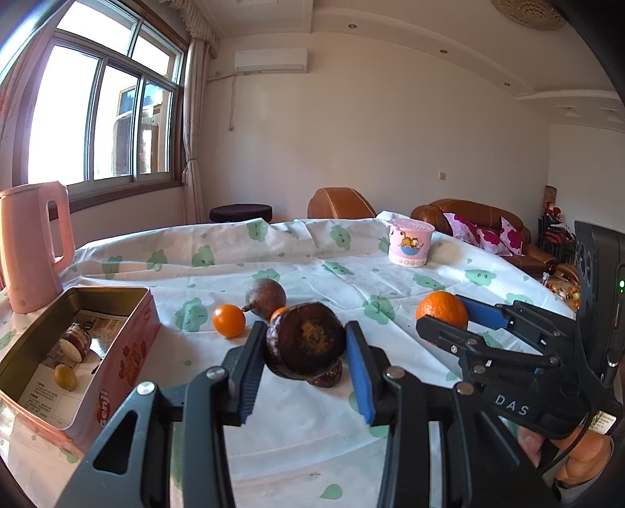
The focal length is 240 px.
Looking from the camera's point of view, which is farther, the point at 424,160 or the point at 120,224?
the point at 424,160

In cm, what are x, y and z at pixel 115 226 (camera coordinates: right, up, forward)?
(-123.7, 26.6, 117.3)

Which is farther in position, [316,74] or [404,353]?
[316,74]

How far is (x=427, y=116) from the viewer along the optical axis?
2.137 metres

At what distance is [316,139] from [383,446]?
2.602 meters

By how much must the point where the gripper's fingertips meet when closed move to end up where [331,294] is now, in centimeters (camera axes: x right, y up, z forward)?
(3.7, -0.3, 20.6)

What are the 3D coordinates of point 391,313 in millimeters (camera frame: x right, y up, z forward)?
(112, -60, 291)

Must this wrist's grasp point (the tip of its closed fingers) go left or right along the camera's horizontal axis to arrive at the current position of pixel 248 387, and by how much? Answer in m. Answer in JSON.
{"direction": "left", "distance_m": 0.020}

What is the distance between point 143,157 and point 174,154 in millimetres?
463

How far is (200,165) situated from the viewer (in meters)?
2.273

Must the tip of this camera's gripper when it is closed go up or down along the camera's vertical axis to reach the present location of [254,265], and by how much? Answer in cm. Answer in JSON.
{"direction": "up", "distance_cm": 3.9}

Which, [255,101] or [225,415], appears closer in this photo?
[225,415]

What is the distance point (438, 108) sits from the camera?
2086 millimetres

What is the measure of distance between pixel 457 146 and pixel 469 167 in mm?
332

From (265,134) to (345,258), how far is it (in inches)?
90.17

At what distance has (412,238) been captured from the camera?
0.432 meters

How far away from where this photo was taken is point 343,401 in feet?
0.555

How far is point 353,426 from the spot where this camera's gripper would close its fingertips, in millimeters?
91

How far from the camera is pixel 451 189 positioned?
2.468m

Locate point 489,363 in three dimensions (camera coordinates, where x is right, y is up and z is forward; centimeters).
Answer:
(10.6, -5.6, 9.9)

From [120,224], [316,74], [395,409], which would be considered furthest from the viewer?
[316,74]

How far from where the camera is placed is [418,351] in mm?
218

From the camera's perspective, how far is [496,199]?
250.6 centimetres

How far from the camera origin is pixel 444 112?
2.100m

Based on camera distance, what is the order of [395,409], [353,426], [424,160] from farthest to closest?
[424,160], [353,426], [395,409]

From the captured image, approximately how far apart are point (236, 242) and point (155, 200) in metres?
1.708

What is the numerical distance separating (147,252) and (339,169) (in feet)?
7.714
